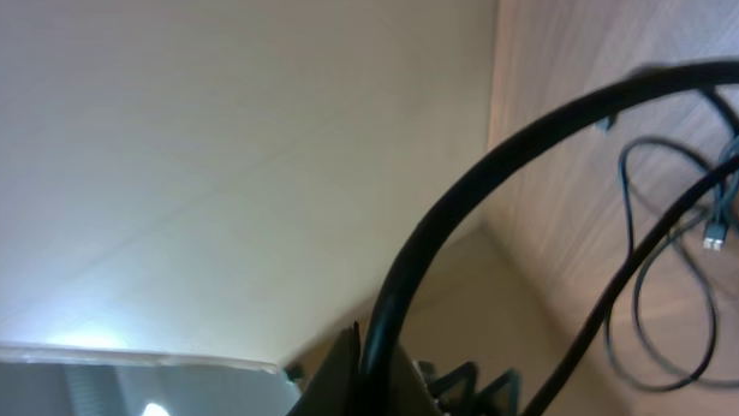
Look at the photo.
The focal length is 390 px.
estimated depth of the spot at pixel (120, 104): 314 mm
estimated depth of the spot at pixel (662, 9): 275 mm
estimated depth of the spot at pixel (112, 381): 2131 mm
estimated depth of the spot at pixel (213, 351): 858 mm
